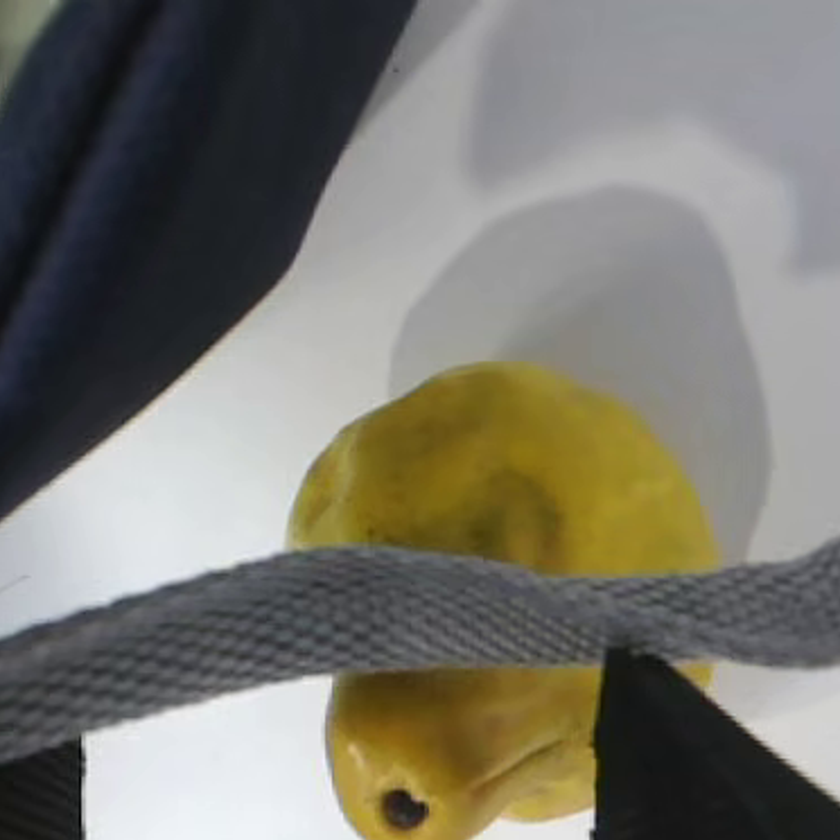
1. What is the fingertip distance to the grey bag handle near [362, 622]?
Something like 19 mm.
